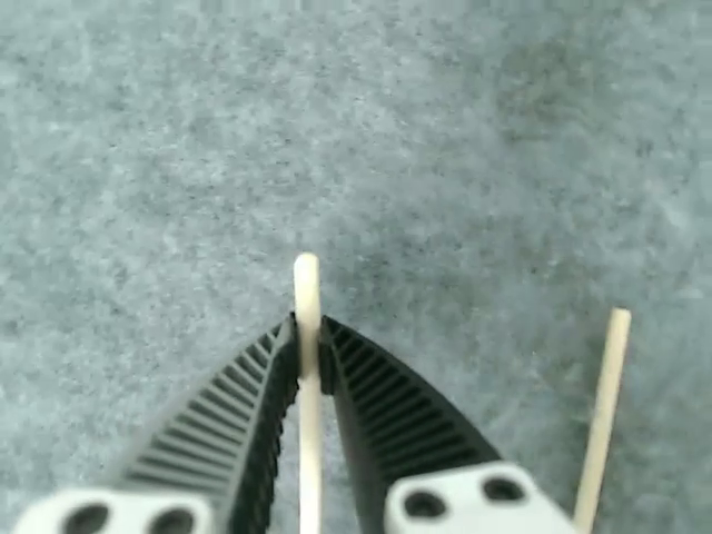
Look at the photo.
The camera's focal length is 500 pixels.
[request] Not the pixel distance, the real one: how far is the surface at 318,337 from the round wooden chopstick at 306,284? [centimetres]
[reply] 1.4cm
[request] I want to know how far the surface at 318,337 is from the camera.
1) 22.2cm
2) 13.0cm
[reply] 2)
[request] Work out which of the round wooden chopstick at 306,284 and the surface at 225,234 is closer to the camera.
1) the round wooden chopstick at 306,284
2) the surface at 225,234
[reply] 1)
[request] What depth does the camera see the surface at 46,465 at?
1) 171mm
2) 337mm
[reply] 1)
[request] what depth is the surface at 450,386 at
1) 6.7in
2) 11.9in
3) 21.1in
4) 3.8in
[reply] 1)
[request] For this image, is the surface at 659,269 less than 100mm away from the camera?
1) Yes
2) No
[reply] 2)
